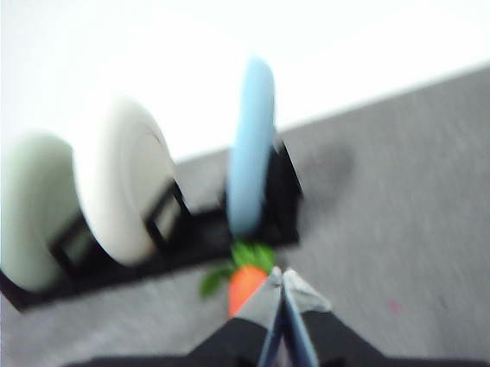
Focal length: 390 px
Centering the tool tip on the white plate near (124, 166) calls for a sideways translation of 16 centimetres to the left.
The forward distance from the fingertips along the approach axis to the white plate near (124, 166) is 28 centimetres.
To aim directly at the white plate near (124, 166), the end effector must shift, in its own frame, down.
